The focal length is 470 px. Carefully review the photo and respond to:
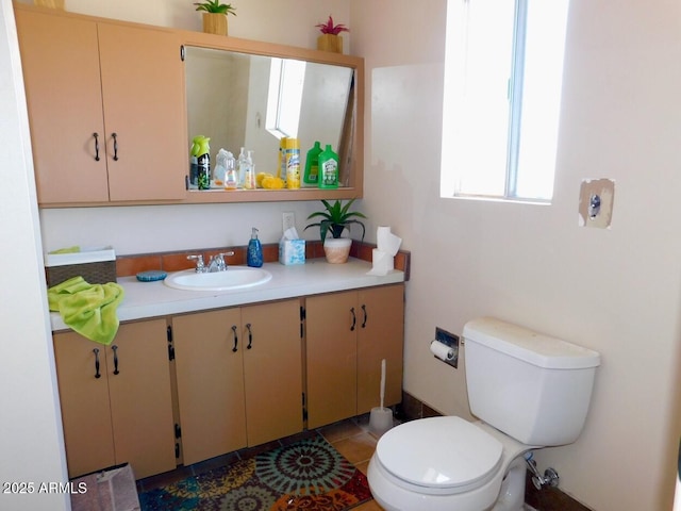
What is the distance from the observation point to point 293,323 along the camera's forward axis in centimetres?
212

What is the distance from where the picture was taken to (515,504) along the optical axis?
1.75 meters

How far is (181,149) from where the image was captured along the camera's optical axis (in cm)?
207

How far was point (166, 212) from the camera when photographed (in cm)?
229

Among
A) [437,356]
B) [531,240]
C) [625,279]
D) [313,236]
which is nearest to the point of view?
[625,279]

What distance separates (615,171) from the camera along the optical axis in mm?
1466

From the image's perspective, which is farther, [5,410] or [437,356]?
[437,356]

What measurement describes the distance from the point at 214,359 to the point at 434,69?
160 cm

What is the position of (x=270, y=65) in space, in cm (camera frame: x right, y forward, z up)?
(-34, 230, 94)

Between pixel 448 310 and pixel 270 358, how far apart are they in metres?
0.84

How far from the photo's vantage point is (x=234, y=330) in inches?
78.3

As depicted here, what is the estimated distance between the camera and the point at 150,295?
1905mm

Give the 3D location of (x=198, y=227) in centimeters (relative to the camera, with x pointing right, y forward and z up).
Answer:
(-73, 238, 14)

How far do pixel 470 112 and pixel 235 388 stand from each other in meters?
1.60

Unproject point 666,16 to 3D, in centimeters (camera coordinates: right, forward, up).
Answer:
(91, 131, 67)

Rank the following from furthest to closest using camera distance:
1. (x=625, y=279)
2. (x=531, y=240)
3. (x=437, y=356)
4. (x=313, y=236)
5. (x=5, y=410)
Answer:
(x=313, y=236), (x=437, y=356), (x=531, y=240), (x=625, y=279), (x=5, y=410)

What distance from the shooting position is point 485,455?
4.90 feet

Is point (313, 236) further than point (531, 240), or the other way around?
point (313, 236)

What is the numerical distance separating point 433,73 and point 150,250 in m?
1.58

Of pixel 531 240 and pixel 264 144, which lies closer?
pixel 531 240

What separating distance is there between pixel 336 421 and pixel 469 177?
1.35 meters

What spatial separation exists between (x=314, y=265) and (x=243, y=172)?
0.61m

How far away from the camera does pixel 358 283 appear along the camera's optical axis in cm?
226
